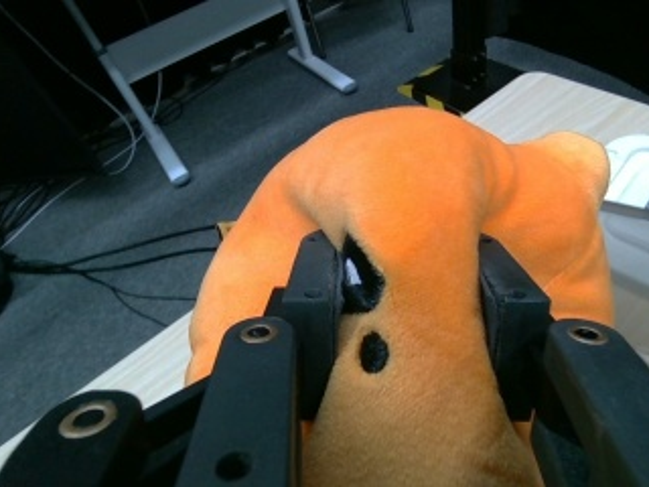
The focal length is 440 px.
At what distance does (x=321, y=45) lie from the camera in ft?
6.90

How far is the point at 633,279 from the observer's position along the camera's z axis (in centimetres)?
32.2

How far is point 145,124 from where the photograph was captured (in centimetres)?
179.3

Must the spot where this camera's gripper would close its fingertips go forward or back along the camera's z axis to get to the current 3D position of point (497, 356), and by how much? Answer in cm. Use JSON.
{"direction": "back", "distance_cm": 4.0}

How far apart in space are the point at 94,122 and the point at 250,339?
2.09m

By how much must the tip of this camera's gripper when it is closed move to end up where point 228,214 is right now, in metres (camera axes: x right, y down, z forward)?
(-0.333, -0.104, 1.374)

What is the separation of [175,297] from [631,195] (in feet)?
3.89

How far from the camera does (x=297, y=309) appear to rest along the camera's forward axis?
7.3 cm

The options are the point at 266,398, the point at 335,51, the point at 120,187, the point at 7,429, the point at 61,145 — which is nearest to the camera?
the point at 266,398

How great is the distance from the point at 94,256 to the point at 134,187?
0.33 metres

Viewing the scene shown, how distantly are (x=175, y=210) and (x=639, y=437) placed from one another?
63.77 inches

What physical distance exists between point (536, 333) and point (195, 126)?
198.6 centimetres

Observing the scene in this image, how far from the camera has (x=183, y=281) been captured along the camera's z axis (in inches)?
52.59

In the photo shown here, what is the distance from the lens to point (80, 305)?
1369 millimetres

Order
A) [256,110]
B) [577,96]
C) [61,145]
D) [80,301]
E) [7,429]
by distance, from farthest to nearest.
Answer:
[256,110] > [61,145] > [80,301] > [7,429] > [577,96]

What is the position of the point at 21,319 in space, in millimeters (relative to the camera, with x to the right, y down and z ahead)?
(-908, 229, 1390)

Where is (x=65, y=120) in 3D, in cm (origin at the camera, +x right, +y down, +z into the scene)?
(-80.5, -38.4, 143.7)

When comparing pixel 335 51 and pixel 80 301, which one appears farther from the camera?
pixel 335 51

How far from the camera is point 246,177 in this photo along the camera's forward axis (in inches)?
62.53

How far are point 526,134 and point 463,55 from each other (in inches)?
47.97

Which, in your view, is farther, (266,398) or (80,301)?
(80,301)

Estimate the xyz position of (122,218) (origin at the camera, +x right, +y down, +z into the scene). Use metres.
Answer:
(-0.703, -0.089, 1.599)

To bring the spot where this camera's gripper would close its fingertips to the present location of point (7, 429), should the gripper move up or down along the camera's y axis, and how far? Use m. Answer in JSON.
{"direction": "down", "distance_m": 0.454}

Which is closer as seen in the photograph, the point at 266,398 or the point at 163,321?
the point at 266,398

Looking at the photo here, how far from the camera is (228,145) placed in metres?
1.75

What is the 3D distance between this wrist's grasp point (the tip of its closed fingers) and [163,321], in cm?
125.2

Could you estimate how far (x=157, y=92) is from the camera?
6.445ft
